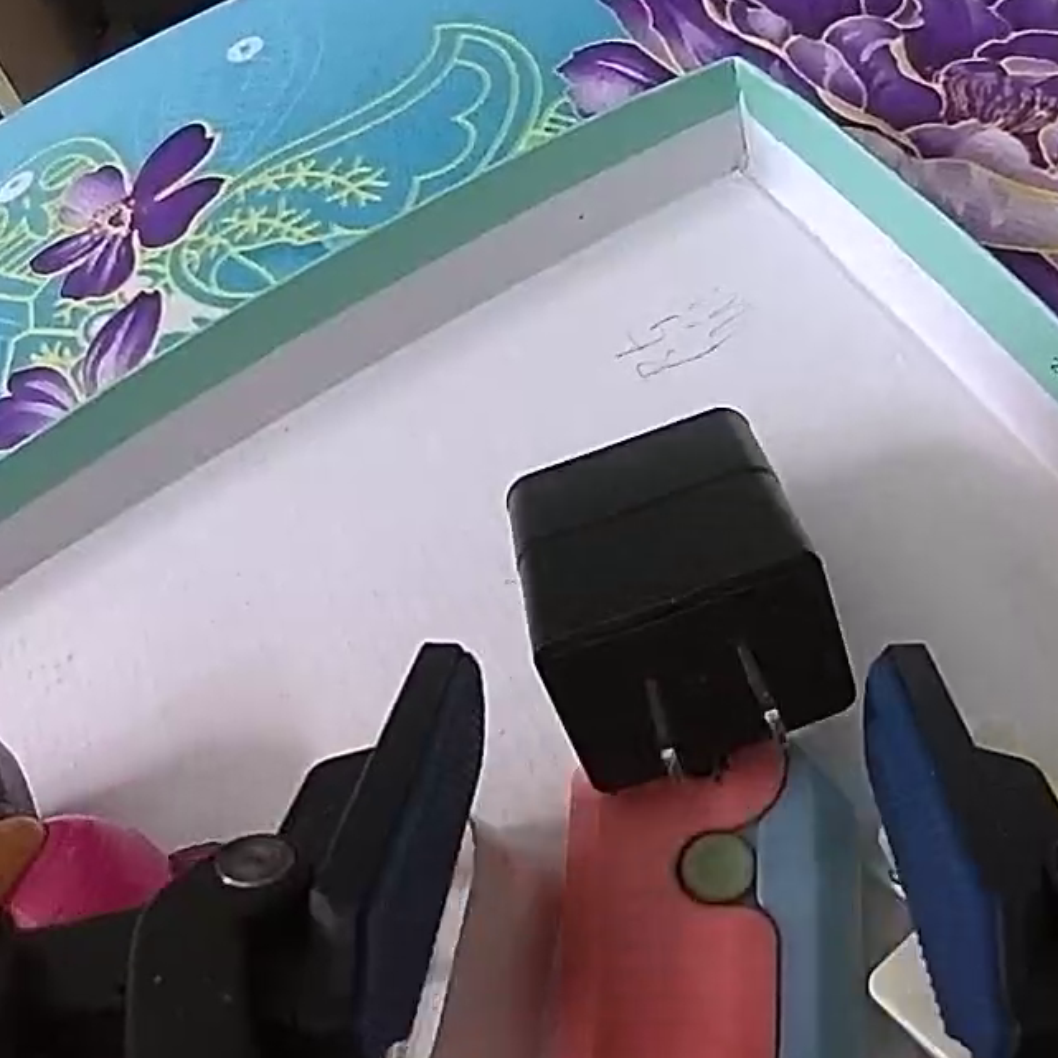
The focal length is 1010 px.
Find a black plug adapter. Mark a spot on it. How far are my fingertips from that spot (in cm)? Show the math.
Where the fingertips would meet: at (673, 691), depth ≈ 12.9 cm
Black plug adapter: at (670, 580), depth ≈ 11.9 cm
Forward = object depth - fingertip depth = 11.9 - 12.9 = -1.0 cm
Right of the fingertips ≈ 0.0 cm
Down from the fingertips ≈ -1.7 cm
Straight-line distance = √(forward² + right² + down²) = √((-1.0)² + 0.0² + (-1.7)²) = 2.0 cm
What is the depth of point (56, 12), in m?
1.026
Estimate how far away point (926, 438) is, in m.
0.187
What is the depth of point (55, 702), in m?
0.181
